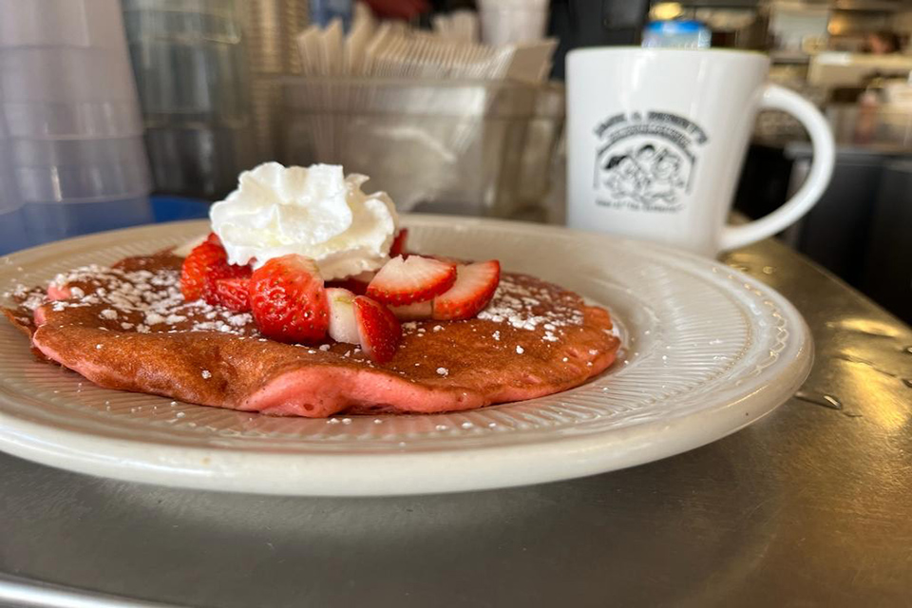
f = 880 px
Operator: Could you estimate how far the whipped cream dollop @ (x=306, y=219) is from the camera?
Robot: Approximately 31.1 cm
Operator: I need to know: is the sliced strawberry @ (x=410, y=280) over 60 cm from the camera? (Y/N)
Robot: N
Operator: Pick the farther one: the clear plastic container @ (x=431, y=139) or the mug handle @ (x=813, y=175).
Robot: The clear plastic container
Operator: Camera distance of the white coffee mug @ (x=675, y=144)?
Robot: Approximately 39.2 cm
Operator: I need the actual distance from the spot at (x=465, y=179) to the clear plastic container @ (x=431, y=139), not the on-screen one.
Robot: Approximately 3.1 cm
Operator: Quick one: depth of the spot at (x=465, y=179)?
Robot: Approximately 52.0 cm
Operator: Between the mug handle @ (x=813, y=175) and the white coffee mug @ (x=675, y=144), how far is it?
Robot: Approximately 7.0 cm
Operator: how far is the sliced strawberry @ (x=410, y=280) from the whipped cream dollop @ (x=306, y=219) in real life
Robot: Approximately 4.8 cm
